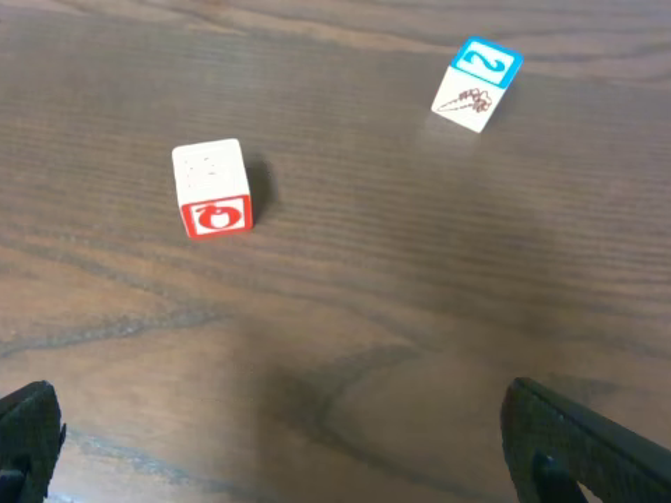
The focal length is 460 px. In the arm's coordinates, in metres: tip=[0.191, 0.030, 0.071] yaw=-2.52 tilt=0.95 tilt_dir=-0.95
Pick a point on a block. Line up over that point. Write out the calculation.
Block: pixel (484, 67)
Where the gripper would land: (274, 456)
Gap right in the image ≈ 0.103 m
Gap up in the image ≈ 0.171 m
Image right, in the arm's axes = (cos(yaw), sin(yaw)) = (cos(-2.52), sin(-2.52)) = (-0.813, -0.582)
Image up, in the arm's axes = (-sin(yaw), cos(yaw)) = (0.582, -0.813)
Move = gap right × image right + gap up × image up = 0.103 × (-0.813, -0.582) + 0.171 × (0.582, -0.813) = (0.016, -0.199) m
New position = tip + move = (0.191, 0.030) + (0.016, -0.199) = (0.207, -0.169) m
Distance to move = √(0.016² + (-0.199)²) = 0.200 m
Lined up to begin with (within 0.02 m)? 0.200 ≥ 0.02, so no
